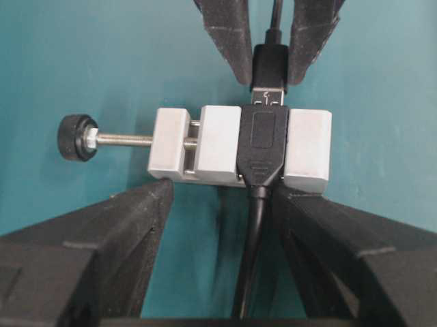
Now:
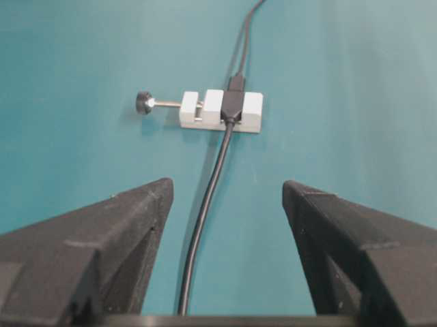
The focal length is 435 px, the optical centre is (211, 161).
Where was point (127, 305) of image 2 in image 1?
on the gripper
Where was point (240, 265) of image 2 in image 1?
out of view
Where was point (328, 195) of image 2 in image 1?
on the gripper
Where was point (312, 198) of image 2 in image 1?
on the gripper
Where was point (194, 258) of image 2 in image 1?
out of view
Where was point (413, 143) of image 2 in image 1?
out of view
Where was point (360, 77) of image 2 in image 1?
out of view
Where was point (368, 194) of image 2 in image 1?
out of view
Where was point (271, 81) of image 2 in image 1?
out of view
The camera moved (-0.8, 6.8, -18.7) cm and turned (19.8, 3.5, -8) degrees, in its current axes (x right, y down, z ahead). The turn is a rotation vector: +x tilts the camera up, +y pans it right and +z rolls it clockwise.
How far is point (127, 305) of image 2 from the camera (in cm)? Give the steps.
Match in image 1: it moves with the camera, so can't triangulate
Depth ≈ 12.5 cm
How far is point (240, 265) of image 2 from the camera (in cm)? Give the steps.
Match in image 1: out of view, so can't triangulate
Depth ≈ 28.5 cm
